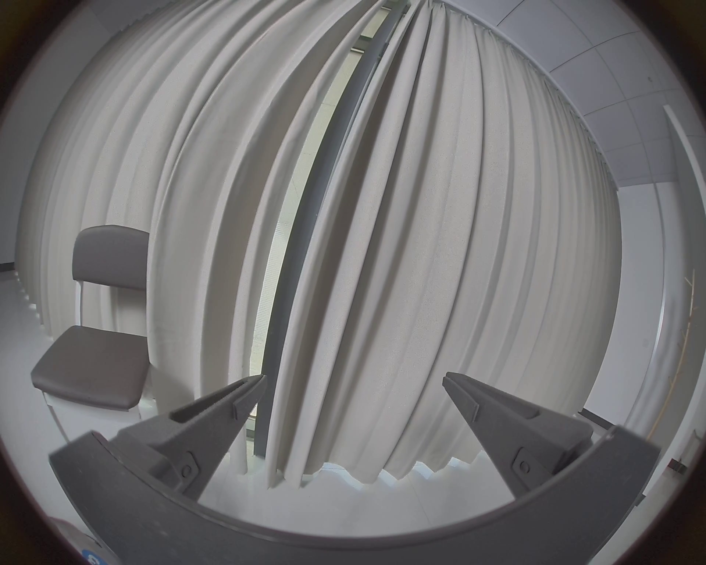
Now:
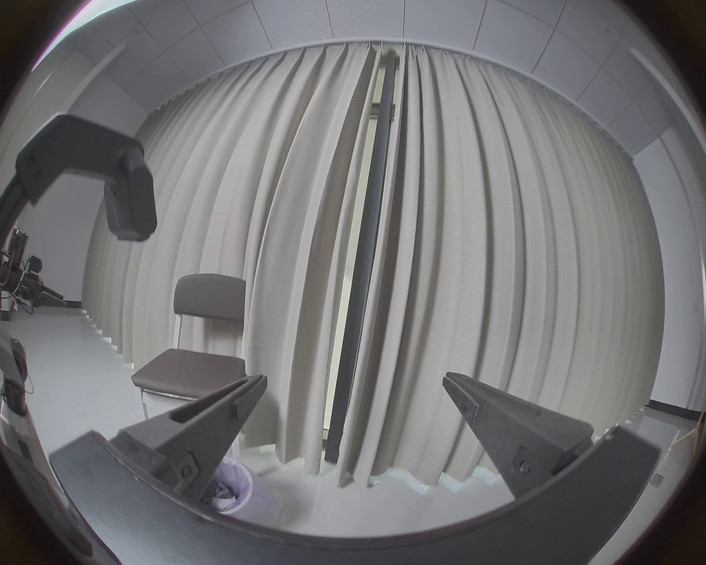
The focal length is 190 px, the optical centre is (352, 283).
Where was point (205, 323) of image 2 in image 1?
[111, 293]
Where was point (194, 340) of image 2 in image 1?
[102, 314]
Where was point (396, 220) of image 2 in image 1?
[359, 168]
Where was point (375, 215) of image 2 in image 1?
[333, 159]
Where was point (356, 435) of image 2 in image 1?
[289, 432]
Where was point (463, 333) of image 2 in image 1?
[422, 326]
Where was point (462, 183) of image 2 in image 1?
[453, 143]
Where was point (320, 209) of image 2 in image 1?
[254, 137]
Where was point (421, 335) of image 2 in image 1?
[371, 324]
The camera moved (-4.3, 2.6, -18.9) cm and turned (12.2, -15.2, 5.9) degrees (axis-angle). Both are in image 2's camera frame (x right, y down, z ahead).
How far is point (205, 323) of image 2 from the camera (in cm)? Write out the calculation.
Same point in image 1: (111, 293)
Lens distortion: too large to triangulate
Depth ≈ 83.6 cm
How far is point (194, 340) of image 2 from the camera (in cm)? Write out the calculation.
Same point in image 1: (102, 314)
Lens distortion: too large to triangulate
Depth ≈ 83.0 cm
